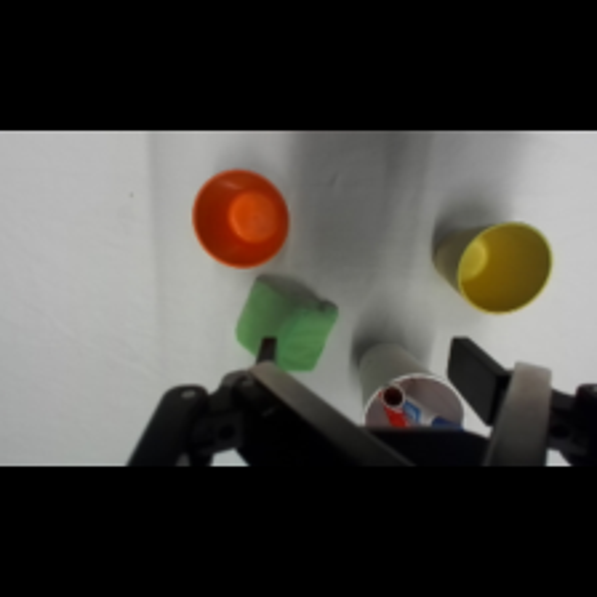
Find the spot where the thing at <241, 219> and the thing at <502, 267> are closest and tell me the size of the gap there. Approx. 0.151 m
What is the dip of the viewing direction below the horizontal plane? Approx. 76°
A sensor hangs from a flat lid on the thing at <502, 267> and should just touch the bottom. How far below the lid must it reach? Approx. 0.079 m
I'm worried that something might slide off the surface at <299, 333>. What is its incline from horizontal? Approx. 41°
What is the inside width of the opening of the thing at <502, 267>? Approx. 0.074 m
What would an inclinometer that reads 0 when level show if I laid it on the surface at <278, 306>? Approx. 39°
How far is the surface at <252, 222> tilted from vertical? Approx. 89°
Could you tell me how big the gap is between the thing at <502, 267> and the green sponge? Approx. 0.106 m
